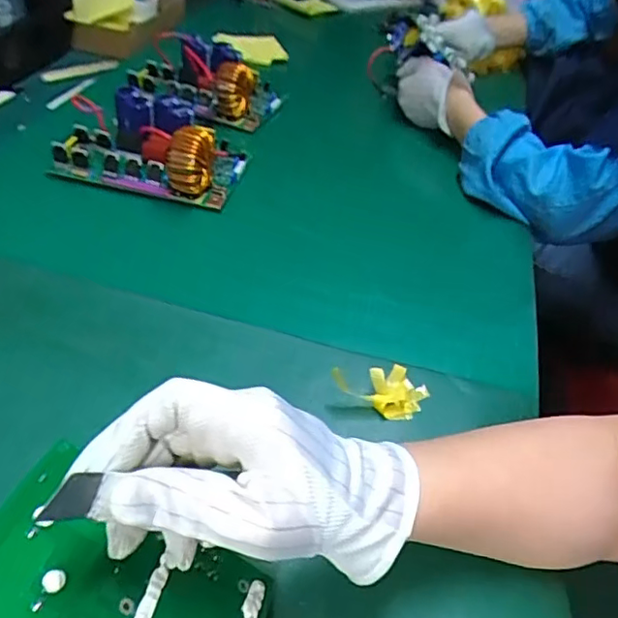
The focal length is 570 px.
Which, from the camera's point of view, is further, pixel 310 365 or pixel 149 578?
pixel 310 365

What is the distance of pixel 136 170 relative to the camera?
0.594 metres

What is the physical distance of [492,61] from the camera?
1.029 metres

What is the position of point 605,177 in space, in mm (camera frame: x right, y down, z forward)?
(301, -133, 581)

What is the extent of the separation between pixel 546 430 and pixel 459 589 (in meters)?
0.108

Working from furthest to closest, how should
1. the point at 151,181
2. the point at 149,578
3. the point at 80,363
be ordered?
the point at 151,181, the point at 80,363, the point at 149,578

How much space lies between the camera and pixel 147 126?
61.3cm

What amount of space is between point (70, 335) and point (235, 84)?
1.300ft

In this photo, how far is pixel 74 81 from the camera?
2.515 feet

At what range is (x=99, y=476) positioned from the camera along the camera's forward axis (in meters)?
0.218

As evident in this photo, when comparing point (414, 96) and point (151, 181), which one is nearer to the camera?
point (151, 181)

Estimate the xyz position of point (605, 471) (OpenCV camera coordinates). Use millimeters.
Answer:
(175, 96, 339)

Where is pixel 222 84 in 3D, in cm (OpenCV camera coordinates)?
(-10.6, -27.4, 70.1)

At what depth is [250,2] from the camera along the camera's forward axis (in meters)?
1.071

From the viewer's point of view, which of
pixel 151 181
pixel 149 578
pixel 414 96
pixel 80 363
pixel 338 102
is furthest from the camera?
pixel 414 96

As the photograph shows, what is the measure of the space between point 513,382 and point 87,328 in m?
0.339

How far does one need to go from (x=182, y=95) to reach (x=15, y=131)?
0.668 ft

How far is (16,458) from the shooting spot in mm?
377

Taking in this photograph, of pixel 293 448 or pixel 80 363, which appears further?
pixel 80 363

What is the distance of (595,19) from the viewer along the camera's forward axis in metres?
1.005

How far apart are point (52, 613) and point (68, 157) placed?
0.485m

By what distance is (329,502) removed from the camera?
24.3 cm
